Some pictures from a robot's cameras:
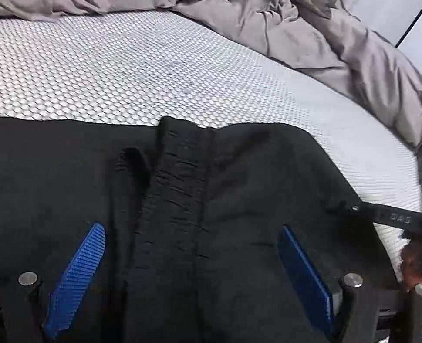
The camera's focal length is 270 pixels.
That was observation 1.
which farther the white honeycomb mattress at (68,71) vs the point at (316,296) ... The white honeycomb mattress at (68,71)
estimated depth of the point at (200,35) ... 521 mm
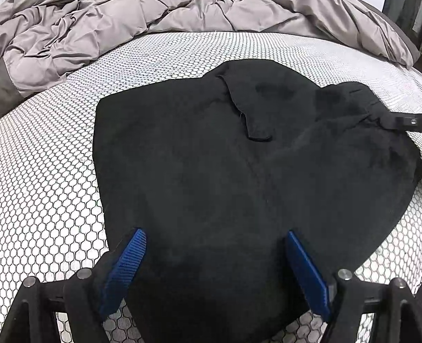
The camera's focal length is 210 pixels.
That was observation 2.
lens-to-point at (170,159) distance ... 188 mm
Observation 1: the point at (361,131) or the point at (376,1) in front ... The point at (361,131)
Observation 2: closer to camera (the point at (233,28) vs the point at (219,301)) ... The point at (219,301)
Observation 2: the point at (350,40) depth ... 576 mm
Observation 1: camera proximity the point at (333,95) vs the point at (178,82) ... The point at (178,82)
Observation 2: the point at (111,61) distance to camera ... 391 mm
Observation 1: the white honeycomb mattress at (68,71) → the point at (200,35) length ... 324 mm
